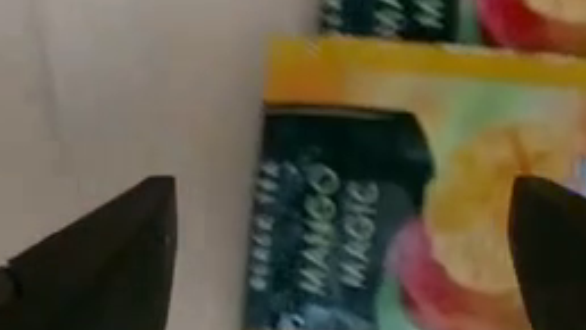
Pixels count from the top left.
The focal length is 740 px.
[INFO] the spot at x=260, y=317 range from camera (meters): 0.13
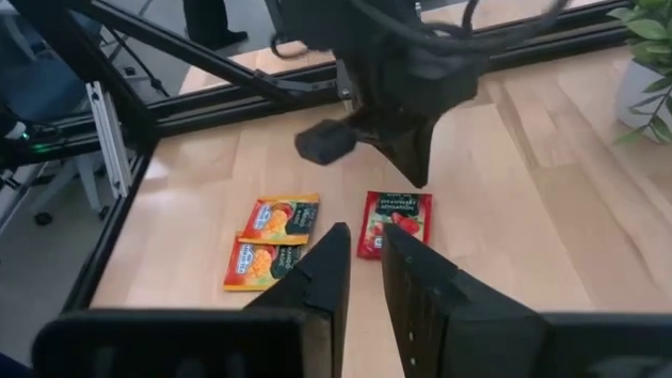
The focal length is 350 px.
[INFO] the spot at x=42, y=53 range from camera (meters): 1.67
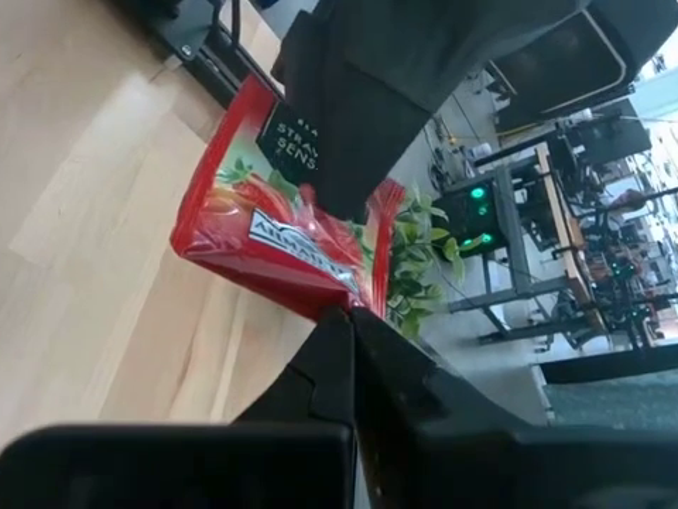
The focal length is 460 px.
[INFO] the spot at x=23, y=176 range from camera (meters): 0.26
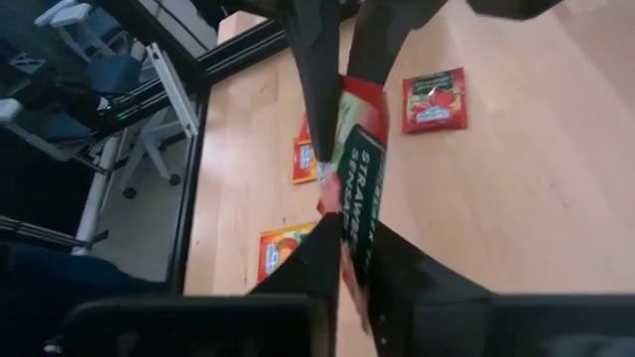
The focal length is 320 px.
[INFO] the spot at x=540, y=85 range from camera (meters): 0.30
